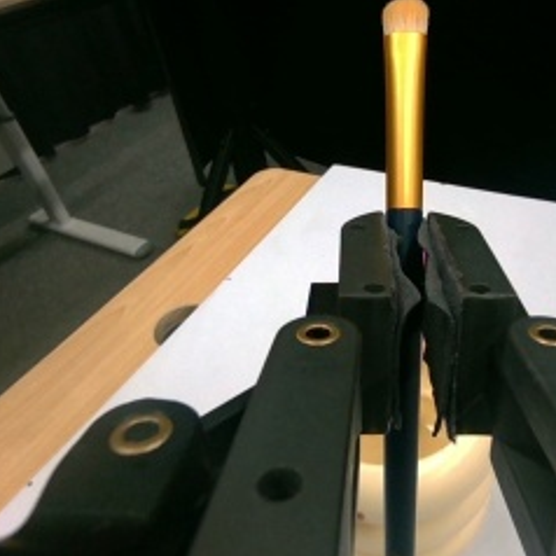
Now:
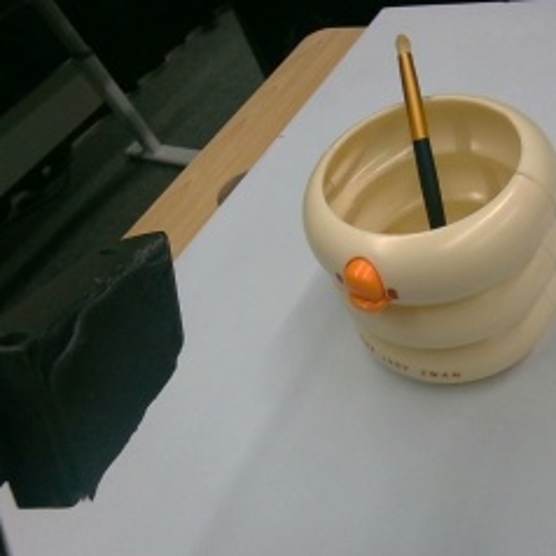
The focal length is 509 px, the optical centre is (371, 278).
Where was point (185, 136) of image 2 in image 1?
[99, 212]
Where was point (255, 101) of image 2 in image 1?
[203, 230]
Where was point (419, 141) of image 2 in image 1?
hidden
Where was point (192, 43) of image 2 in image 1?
[121, 119]
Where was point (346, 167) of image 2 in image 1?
hidden
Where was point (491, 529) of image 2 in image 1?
out of view
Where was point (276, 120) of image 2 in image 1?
[223, 254]
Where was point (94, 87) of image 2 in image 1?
[7, 151]
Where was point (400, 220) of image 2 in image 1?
hidden
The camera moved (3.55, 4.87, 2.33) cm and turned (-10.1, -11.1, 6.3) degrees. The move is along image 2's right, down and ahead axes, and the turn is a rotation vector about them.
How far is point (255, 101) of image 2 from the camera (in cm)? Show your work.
Same point in image 1: (203, 230)
Lens distortion: small
Corrected for the turn = (203, 230) rotated by (10.1, 11.1, -6.3) degrees = (295, 155)
Disparity in y = 155 - 101 = 54 px
Pixels from centre = 155 - 278 = -123 px
Depth = (focal length · move down - pixels from centre · move ahead) / disparity = (509 · 4.87 - (-123) · 2.33) / 54 = (2478.83 - (-286.59)) / 54 = 2765.42 / 54 = 51.2 cm
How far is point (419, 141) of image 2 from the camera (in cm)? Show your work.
Same point in image 1: hidden, so can't triangulate
Depth ≈ 21.7 cm
